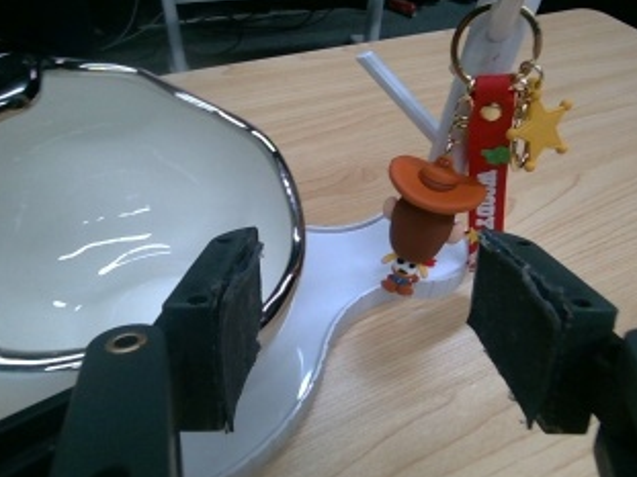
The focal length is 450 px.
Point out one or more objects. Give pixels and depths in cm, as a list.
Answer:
- bowl [76, 228]: 19.2 cm
- keychain [476, 154]: 18.3 cm

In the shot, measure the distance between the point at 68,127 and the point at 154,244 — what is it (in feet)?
0.197

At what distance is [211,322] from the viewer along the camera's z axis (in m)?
0.071

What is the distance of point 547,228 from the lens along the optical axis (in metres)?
0.280

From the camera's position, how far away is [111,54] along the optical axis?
168.5 centimetres

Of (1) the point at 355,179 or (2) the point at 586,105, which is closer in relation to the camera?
(1) the point at 355,179

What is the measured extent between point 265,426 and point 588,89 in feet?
1.346

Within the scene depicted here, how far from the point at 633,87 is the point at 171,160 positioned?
1.416 feet

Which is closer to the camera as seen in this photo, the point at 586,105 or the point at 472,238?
the point at 472,238

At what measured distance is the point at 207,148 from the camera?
19.5 cm

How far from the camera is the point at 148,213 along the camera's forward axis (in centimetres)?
20.3

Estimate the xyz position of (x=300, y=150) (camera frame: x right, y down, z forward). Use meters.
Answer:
(-0.013, -0.063, 0.320)

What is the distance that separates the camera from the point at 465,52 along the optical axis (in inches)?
6.42

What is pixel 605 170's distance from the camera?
1.058 feet

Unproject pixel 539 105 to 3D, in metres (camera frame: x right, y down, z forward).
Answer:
(0.081, -0.049, 0.161)

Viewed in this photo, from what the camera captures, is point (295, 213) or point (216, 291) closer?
point (216, 291)

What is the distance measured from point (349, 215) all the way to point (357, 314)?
74 millimetres

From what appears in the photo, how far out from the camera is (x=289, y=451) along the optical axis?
186mm
